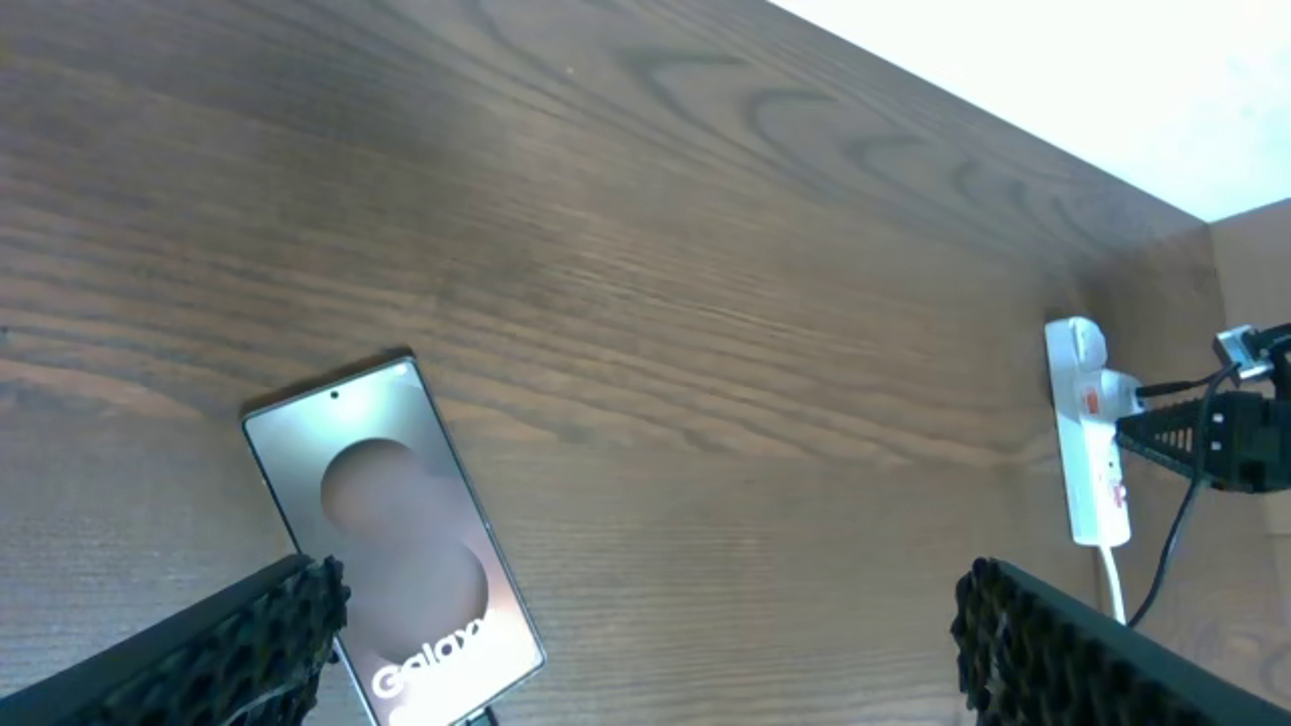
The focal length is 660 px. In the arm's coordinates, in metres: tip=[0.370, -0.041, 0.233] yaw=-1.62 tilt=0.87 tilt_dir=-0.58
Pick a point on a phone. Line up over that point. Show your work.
Phone: at (351, 446)
Going straight down, the gripper lands at: (376, 554)
Error right in the picture ≈ -0.015 m
Error up in the picture ≈ 0.046 m
Picture right, in the arm's axes = (cos(yaw), sin(yaw)) = (cos(-1.62), sin(-1.62)) = (-0.049, -0.999)
Picture up, in the arm's axes = (-sin(yaw), cos(yaw)) = (0.999, -0.049)
Move = error right · picture right + error up · picture up = -0.015 · (-0.049, -0.999) + 0.046 · (0.999, -0.049) = (0.047, 0.013) m
Target = tip + move = (0.370, -0.041) + (0.047, 0.013) = (0.417, -0.028) m
Length of the move = √(0.047² + 0.013²) = 0.049 m
Already lined up (within 0.02 m)? 0.049 ≥ 0.02, so no
